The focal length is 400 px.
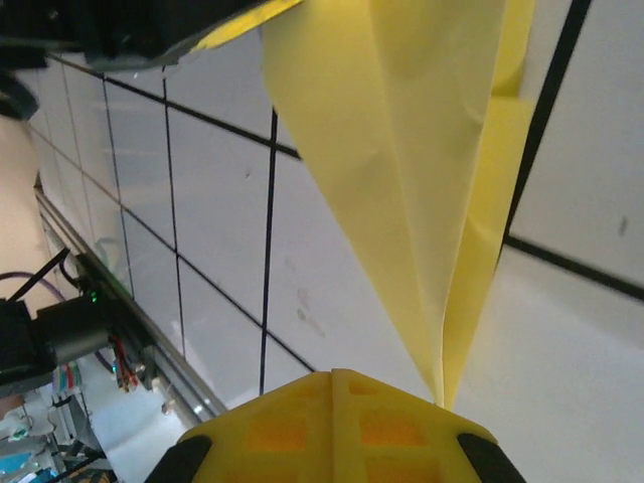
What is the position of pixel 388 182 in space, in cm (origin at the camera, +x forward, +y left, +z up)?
(13.2, -2.2, 2.1)

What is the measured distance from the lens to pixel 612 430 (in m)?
0.101

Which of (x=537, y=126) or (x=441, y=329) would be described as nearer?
(x=537, y=126)

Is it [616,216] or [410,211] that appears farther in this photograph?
[410,211]

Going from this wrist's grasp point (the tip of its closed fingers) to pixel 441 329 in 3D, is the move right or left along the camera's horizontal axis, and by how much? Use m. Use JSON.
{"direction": "right", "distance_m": 0.037}

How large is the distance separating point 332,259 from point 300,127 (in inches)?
2.10

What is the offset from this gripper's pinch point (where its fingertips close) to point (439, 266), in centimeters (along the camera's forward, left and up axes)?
(3.2, -3.5, 2.8)

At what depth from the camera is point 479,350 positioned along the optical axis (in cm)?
12.3

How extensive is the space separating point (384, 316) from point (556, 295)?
0.061 metres

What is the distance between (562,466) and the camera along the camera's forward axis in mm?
113

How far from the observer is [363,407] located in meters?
0.072

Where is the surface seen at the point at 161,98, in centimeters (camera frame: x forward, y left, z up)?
(23.1, 9.4, 8.6)

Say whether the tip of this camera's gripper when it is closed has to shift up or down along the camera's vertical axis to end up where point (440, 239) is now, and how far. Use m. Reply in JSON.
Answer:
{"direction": "up", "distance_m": 0.036}

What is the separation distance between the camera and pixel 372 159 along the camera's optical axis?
133mm

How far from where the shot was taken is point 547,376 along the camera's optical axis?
4.32 inches

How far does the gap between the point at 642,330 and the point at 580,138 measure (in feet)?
0.153

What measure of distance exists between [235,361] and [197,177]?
0.383 ft

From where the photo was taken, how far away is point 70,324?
0.393 meters

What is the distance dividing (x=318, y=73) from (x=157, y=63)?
2.29 inches

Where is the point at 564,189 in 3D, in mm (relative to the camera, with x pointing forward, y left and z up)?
(95, -58, 13)

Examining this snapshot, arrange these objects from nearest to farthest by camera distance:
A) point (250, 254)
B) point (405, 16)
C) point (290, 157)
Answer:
point (405, 16) → point (290, 157) → point (250, 254)

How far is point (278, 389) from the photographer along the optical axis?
0.080m

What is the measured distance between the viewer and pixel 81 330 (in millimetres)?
397

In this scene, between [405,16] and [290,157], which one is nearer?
[405,16]

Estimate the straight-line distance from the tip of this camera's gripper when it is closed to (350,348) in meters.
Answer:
0.076

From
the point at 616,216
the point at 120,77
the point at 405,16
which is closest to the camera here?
the point at 616,216
